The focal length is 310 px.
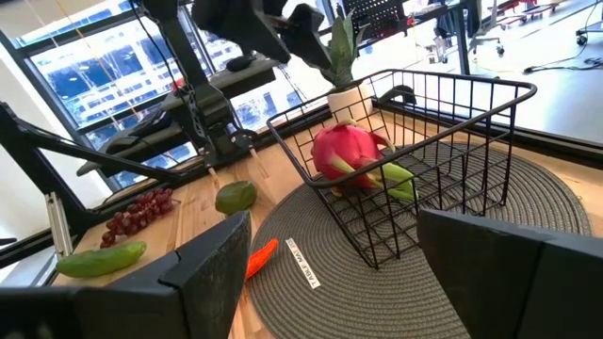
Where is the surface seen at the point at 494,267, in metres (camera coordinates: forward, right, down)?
(0.068, 0.042, 0.022)

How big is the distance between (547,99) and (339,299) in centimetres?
296.8

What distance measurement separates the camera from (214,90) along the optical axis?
68.1 centimetres

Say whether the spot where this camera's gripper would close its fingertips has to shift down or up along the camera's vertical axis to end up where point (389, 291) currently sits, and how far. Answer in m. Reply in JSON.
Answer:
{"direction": "down", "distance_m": 0.096}

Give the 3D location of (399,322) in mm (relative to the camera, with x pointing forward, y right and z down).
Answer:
(257, 79, 130)

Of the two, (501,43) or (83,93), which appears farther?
(501,43)

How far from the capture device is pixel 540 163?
0.37 meters

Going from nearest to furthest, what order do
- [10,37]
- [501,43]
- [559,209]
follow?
[559,209]
[10,37]
[501,43]

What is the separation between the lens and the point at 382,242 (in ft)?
1.13

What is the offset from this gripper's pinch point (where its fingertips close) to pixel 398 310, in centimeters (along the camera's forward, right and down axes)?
(15.8, 7.0, 10.6)

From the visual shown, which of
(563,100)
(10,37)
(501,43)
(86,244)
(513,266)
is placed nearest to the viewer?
(513,266)

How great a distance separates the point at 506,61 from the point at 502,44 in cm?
46.1

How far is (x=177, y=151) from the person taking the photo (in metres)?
1.19

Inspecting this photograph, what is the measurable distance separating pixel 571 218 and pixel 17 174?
3.06 metres

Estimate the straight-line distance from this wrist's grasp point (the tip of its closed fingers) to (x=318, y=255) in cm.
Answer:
26.5

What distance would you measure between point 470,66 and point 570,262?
432.8cm

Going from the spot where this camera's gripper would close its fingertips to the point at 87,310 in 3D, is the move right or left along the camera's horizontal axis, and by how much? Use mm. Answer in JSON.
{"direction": "left", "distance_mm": 38}

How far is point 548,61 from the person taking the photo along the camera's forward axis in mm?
3111

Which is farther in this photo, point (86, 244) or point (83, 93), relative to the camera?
point (83, 93)

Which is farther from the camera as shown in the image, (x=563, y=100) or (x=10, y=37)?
(x=10, y=37)

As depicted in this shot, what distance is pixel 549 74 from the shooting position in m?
2.84

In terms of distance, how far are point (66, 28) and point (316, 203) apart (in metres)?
3.66

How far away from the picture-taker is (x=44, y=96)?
2.96 metres

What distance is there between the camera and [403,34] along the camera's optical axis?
3.25 metres

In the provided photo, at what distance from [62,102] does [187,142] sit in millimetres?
2861

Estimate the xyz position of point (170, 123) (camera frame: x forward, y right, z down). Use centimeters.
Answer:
(118.7, -53.6, -17.9)

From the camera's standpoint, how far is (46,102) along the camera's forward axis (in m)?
2.98
